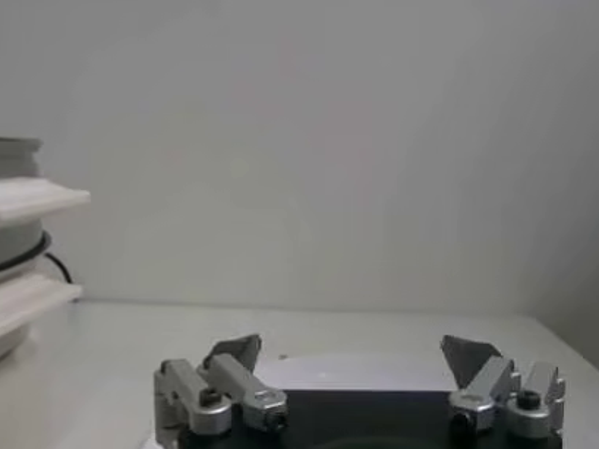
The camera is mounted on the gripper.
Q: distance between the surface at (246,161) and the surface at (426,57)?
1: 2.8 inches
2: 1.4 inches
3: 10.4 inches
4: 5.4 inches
3
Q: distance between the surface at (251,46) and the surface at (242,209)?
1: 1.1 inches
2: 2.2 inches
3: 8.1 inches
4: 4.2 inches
3
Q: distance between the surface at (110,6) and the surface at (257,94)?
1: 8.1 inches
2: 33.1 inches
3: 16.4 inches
1
